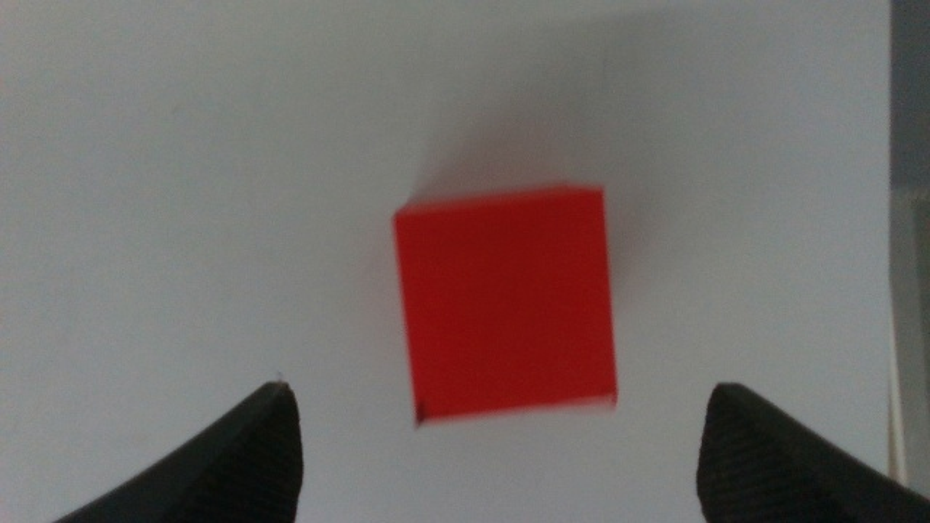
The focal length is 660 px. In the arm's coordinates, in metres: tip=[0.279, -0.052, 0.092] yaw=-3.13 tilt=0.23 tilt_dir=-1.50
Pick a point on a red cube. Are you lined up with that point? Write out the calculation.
Red cube: at (504, 302)
Where the gripper would land: (495, 371)
Offset right in the picture ~ 0.002 m
Offset up in the picture ~ 0.017 m
Picture right, in the arm's axes = (cos(yaw), sin(yaw)) = (cos(-3.13), sin(-3.13)) = (-1.000, -0.012)
Picture up, in the arm's axes = (-sin(yaw), cos(yaw)) = (0.012, -1.000)
Move = offset right * picture right + offset up * picture up = 0.002 * (-1.000, -0.012) + 0.017 * (0.012, -1.000) = (-0.002, -0.017) m
Goal = tip + move = (0.279, -0.052) + (-0.002, -0.017) = (0.277, -0.069) m
Distance to move = sqrt((-0.002)**2 + (-0.017)**2) = 0.017 m
Lined up (within 0.02 m)? 0.017 < 0.02, so yes
